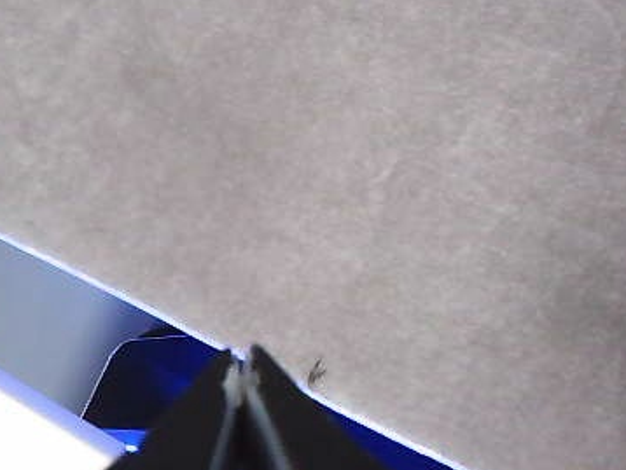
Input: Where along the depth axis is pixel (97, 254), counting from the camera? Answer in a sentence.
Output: I'd say 0.299 m.
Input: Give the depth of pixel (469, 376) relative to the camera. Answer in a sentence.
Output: I'd say 0.259 m.
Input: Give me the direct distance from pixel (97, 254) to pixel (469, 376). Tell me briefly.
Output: 0.144 m or so.
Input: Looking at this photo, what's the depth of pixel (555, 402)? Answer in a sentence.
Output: I'd estimate 0.252 m.
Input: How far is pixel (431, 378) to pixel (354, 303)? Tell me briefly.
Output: Looks like 0.035 m.
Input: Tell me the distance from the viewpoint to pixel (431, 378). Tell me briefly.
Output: Looks like 0.262 m.
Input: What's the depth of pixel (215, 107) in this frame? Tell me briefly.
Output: Around 0.295 m.
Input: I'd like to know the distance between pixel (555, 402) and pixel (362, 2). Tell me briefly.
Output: Roughly 0.151 m.
